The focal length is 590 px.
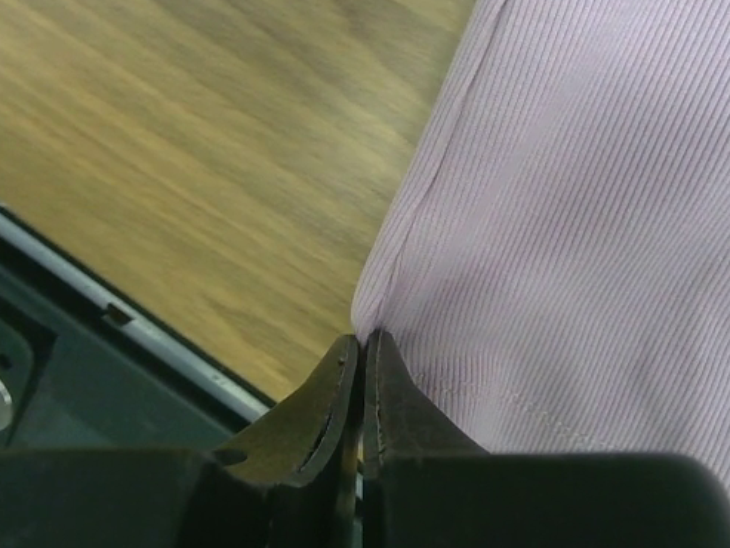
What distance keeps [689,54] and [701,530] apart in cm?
11.7

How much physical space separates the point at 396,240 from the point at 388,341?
2.8 cm

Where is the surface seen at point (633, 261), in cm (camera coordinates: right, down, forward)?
(6.4, -0.3, 13.7)

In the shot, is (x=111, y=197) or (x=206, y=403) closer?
(x=111, y=197)

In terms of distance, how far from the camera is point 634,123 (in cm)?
12.6

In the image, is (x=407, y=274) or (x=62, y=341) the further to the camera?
(x=62, y=341)

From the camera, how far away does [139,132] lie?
164mm

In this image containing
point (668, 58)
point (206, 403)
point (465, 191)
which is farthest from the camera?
point (206, 403)

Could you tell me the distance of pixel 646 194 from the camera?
0.13m

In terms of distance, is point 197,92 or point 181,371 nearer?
point 197,92

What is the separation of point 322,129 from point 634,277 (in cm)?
8.5

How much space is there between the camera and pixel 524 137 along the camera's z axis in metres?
0.13

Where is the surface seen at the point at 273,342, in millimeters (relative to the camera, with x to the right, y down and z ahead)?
(-27, 21, 177)

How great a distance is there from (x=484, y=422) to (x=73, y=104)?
146mm

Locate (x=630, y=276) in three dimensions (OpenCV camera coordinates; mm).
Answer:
(64, 1, 138)

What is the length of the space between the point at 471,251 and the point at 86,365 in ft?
0.46

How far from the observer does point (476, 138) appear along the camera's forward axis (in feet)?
0.45

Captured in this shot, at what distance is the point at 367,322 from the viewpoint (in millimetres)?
156

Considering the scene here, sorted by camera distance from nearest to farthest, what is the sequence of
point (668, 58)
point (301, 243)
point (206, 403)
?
point (668, 58)
point (301, 243)
point (206, 403)

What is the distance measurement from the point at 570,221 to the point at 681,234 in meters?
0.03

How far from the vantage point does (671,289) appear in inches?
5.39

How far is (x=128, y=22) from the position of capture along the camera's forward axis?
15.3 centimetres

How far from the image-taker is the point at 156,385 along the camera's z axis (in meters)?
0.20
